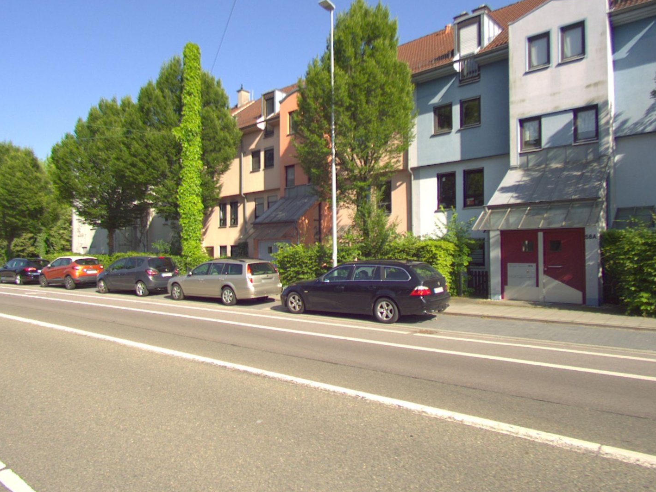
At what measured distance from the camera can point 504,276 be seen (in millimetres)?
15099

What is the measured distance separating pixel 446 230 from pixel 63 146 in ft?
72.6

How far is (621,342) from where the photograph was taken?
919 cm

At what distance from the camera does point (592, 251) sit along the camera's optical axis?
13.5 metres

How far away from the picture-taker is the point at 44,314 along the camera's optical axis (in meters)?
11.4

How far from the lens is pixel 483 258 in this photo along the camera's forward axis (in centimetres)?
1842

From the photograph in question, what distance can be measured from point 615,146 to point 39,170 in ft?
117

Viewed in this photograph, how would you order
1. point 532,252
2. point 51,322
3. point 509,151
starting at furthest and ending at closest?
point 509,151
point 532,252
point 51,322

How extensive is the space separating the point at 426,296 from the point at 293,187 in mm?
13980

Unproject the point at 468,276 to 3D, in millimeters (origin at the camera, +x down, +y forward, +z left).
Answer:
(1041, 16870, -4949)

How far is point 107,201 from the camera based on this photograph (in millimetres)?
26444

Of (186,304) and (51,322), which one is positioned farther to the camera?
(186,304)

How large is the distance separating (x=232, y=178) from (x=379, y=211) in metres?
13.6

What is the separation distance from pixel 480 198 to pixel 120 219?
66.9 feet

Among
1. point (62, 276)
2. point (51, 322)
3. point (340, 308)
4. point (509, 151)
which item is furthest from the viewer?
point (62, 276)

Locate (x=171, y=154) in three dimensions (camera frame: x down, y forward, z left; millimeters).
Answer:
(-4365, 22101, 7731)

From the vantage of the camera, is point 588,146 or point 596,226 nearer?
point 596,226

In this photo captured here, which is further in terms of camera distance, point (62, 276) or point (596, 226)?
point (62, 276)

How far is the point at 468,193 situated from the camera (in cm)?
1909

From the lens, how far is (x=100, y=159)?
25329mm

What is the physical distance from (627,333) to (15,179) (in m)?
35.2

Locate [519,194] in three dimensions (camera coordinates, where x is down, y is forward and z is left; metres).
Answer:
(-1.61, 15.29, -6.06)

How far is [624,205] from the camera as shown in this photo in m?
15.6
